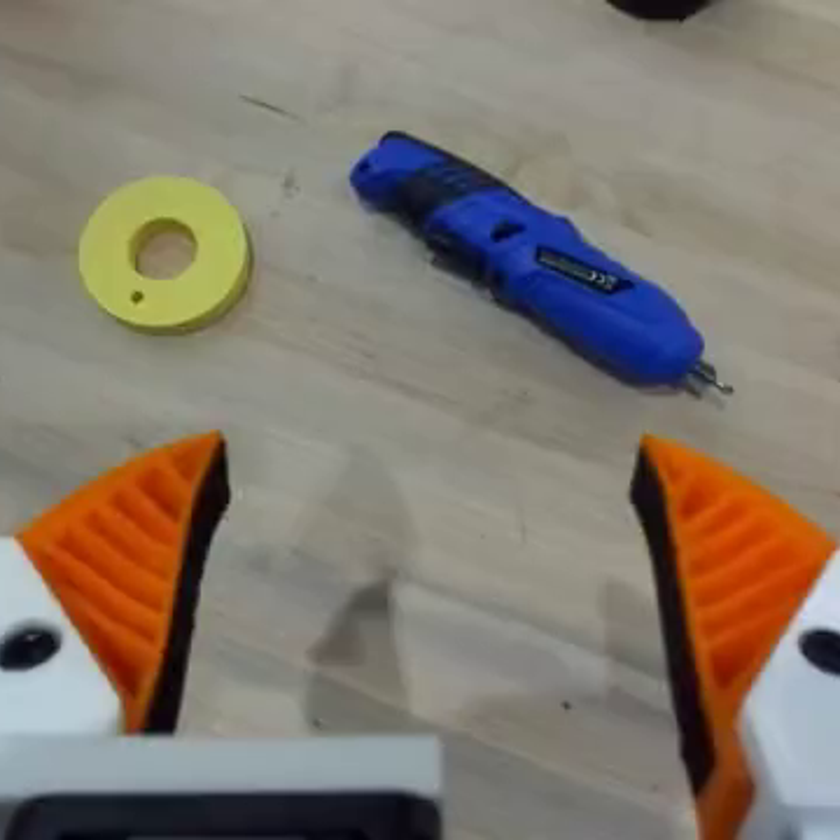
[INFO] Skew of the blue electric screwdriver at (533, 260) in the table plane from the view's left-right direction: 39°
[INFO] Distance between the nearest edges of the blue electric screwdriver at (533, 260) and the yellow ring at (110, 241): 6.1cm
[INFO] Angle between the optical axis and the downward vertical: 16°
